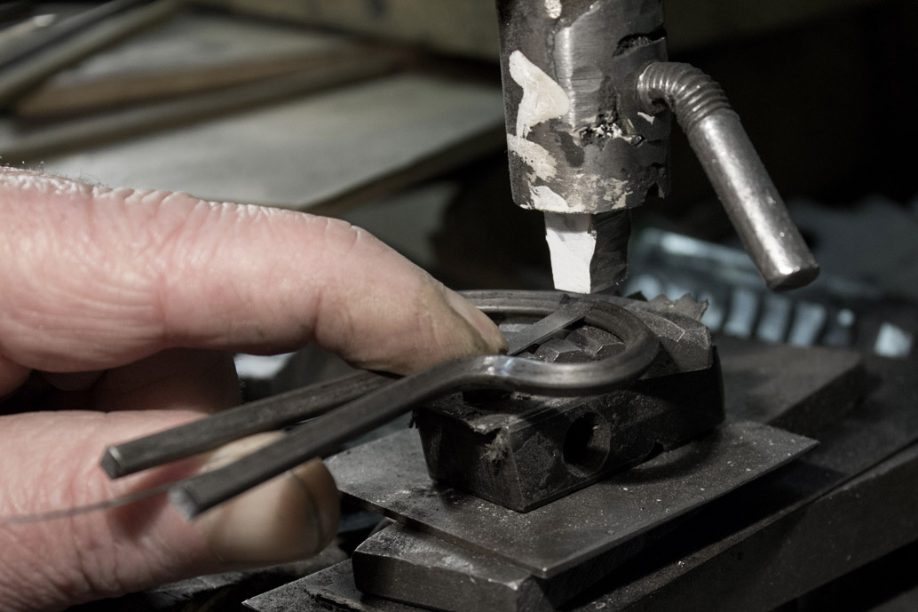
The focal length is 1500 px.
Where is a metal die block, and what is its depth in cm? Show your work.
Location: (561, 436)
Edges: (426, 458), (721, 406)
Size in the image = √((721 - 426)² + (458 - 406)²) = 300 px
Real size ≈ 4.5 cm
Depth = focal length × real size / size in the image = 1500 × 4.5 / 300 = 22.5 cm
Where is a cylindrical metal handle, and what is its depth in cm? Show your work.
Location: (732, 170)
Edges: (663, 62), (803, 285)
Size in the image = √((803 - 663)² + (285 - 62)²) = 263 px
Real size ≈ 3.5 cm
Depth = focal length × real size / size in the image = 1500 × 3.5 / 263 = 20.0 cm
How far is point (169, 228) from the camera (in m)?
0.211
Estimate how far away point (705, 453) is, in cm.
23.5
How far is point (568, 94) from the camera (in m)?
0.222
